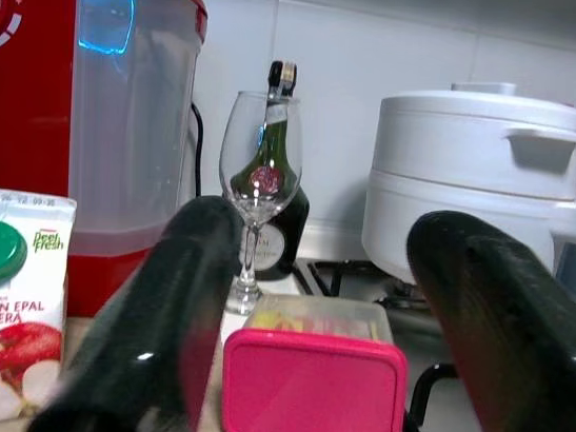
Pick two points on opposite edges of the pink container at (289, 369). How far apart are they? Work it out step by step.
True size ≈ 9.1 cm
Edges: (222, 369), (408, 369)
Size in pixels = 408 − 222 = 186 px
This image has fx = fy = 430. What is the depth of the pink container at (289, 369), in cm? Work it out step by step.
Distance from the camera = focal length × true size / size in pixels = 430 × 9.1 / 186 = 21.0 cm
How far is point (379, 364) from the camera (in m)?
0.202
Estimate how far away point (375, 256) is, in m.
0.409
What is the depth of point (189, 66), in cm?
39.5
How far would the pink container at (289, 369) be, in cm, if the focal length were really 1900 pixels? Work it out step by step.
Distance from the camera = focal length × true size / size in pixels = 1900 × 9.1 / 186 = 93.0 cm
